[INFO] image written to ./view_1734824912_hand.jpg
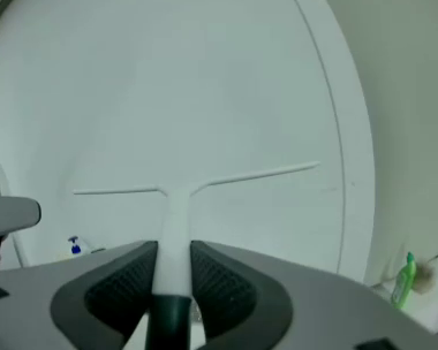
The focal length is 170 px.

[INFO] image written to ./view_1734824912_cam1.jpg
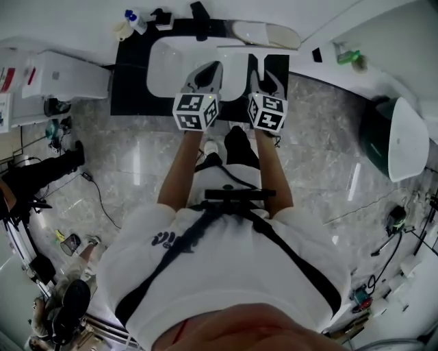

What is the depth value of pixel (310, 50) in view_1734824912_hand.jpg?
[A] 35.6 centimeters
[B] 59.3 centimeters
A
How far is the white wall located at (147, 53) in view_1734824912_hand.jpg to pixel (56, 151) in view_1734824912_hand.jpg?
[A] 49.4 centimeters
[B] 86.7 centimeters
A
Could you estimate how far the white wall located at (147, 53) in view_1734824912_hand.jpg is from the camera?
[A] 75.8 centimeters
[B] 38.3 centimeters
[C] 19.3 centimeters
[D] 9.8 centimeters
B
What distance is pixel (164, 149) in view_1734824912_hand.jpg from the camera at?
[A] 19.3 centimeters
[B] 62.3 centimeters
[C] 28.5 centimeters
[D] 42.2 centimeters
D
